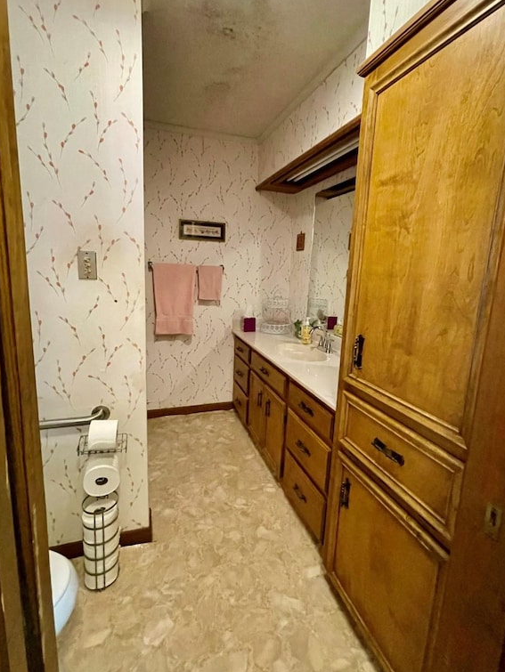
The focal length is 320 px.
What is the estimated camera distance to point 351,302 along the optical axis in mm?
1245

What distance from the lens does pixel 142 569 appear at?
157 cm

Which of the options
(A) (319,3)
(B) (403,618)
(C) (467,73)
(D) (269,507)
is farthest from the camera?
(D) (269,507)

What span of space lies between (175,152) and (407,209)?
7.59ft

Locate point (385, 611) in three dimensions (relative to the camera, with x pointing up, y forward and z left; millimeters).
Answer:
(-909, 1130, -439)

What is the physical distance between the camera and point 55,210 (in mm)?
1282

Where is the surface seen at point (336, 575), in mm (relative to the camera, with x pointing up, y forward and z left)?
(-1005, 1425, -351)

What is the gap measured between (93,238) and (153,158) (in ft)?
5.36

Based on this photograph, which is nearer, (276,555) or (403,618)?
(403,618)

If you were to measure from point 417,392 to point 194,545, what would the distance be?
1.40 metres

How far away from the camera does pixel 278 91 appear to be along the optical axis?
6.61 ft

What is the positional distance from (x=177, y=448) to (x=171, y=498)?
557 mm

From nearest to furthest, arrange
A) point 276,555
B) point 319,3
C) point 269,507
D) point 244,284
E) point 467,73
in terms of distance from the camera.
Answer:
point 467,73
point 319,3
point 276,555
point 269,507
point 244,284

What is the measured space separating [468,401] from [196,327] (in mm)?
2431

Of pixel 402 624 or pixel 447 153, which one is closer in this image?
pixel 447 153

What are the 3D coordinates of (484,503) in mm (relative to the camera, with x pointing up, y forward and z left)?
(-372, 752, -516)

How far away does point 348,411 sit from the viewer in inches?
50.8

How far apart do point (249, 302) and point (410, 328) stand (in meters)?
2.21

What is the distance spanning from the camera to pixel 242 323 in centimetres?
308

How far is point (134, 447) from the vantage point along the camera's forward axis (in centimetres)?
161

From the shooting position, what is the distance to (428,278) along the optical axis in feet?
3.00

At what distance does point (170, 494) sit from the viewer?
2.05 metres

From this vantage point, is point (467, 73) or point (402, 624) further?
point (402, 624)
